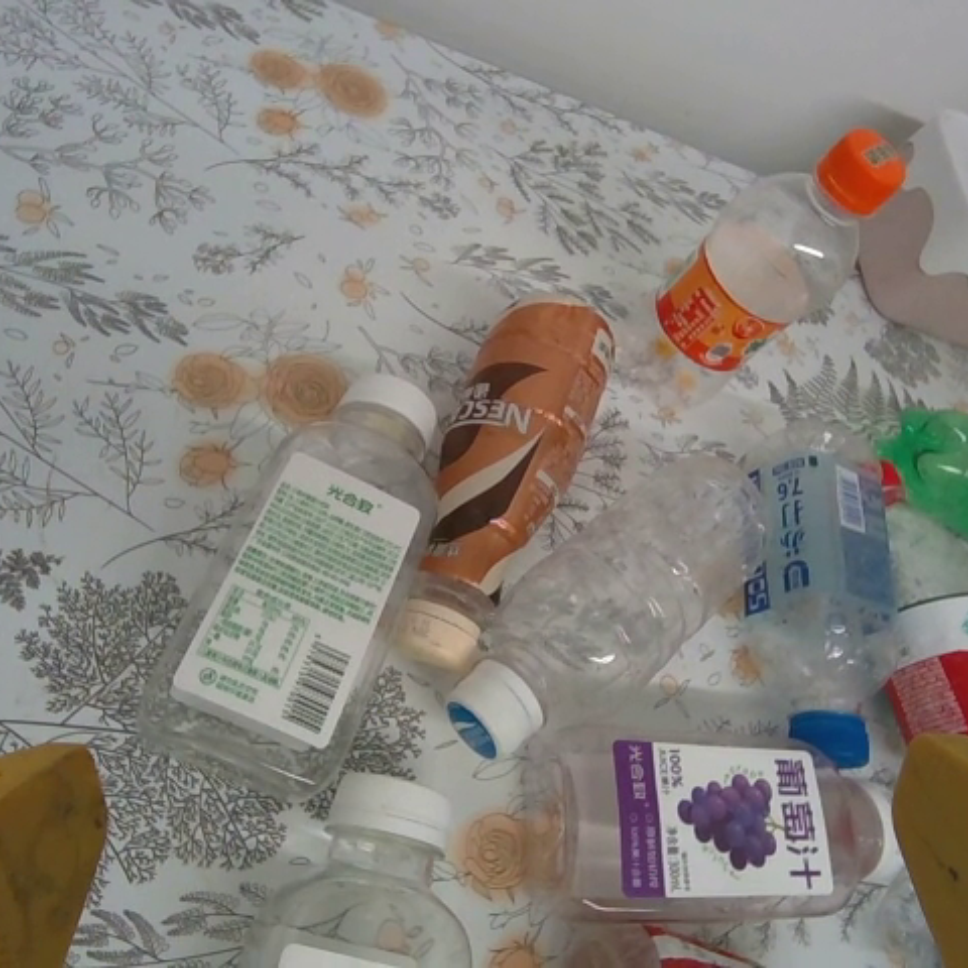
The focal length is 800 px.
Q1. To keep the brown bottle seen at (x=533, y=392) from colliding with the white-labelled bottle seen at (x=259, y=686), which sideways direction in the image should it not be moved, left or right?
A1. left

Q2. To push the white-labelled bottle seen at (x=259, y=686) aside, should the gripper travel along the right or left part of the frame?
A2. left

